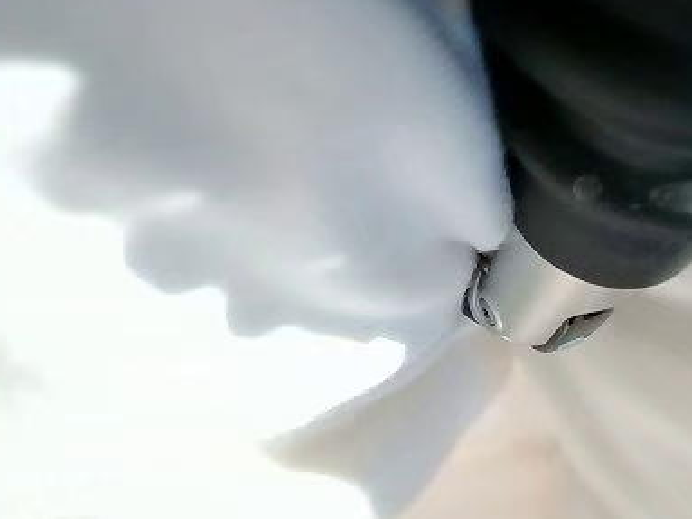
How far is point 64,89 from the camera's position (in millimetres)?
84

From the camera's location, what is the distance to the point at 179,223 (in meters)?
0.09

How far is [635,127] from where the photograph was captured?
6.9 cm

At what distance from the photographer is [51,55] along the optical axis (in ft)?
0.27

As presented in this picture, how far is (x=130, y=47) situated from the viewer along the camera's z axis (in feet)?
0.27

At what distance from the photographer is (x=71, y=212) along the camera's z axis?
0.292 feet

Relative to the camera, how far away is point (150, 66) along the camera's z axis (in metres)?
0.08

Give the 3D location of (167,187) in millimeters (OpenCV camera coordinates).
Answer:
(-27, -11, 87)

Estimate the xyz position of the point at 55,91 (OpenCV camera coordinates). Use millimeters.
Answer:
(-42, -25, 84)

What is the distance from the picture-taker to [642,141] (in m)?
0.07

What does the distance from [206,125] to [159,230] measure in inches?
0.69

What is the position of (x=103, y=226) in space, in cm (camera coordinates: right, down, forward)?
(-3.7, -0.5, 8.9)

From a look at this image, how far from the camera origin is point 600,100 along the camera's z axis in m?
0.07
